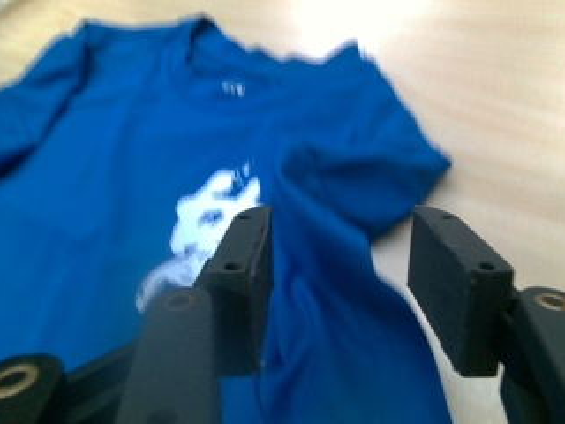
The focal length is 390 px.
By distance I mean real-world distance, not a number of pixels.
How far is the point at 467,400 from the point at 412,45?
18.4cm

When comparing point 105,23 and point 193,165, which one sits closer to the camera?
point 193,165

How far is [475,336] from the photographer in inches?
2.76

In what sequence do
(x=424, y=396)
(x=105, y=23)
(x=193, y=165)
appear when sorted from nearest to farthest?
(x=424, y=396), (x=193, y=165), (x=105, y=23)

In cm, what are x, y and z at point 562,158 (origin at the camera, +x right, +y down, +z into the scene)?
(11.7, -2.3, 15.2)

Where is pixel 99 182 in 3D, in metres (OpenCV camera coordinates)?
(-0.097, -0.016, 0.210)

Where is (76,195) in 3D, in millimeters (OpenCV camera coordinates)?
(-108, -9, 210)

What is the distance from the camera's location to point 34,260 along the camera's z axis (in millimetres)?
192

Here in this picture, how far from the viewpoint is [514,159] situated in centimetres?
15.7

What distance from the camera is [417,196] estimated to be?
0.16m

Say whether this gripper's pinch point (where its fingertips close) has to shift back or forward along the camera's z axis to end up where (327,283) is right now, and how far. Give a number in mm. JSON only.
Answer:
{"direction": "forward", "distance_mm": 24}

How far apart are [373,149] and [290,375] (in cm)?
9.7

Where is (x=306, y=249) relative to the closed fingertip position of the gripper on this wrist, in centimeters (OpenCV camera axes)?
(-0.7, 0.8, 3.1)

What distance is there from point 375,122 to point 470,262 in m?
0.12

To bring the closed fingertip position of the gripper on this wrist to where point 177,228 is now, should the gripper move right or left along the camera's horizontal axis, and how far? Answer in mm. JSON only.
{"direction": "left", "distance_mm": 65}

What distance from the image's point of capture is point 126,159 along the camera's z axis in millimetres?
215

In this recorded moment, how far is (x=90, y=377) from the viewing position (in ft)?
0.19

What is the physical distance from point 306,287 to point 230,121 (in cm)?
11.1

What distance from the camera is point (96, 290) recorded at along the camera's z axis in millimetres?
173

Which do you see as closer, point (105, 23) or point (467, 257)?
point (467, 257)

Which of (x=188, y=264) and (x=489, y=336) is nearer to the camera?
(x=489, y=336)

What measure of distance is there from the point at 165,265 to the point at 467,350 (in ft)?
0.43

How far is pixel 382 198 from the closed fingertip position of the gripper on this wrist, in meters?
0.05

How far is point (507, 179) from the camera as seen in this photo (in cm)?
15.3

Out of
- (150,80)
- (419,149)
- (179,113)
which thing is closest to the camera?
(419,149)

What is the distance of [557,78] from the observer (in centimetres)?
17.5

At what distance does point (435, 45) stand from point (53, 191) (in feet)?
0.74
